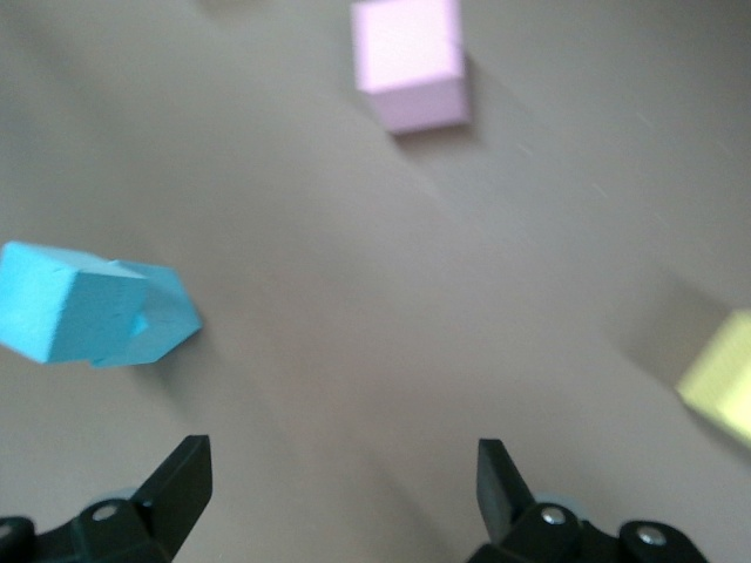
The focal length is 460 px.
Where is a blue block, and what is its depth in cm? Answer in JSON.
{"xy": [168, 319], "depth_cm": 35.0}
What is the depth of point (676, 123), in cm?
29.2
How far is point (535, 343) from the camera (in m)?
0.306
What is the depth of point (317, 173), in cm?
36.3
